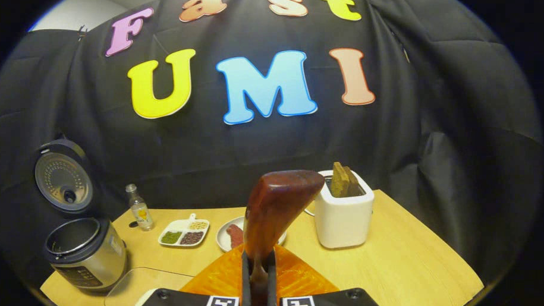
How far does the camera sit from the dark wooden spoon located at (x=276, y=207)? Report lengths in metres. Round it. 0.08 m
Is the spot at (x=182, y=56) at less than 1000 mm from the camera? yep
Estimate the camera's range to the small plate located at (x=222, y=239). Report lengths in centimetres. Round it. 50 cm
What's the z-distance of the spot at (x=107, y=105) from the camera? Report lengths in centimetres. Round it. 63 cm
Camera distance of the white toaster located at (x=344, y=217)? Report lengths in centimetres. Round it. 40 cm
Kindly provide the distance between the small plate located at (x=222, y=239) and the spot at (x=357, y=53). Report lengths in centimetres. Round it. 106 cm
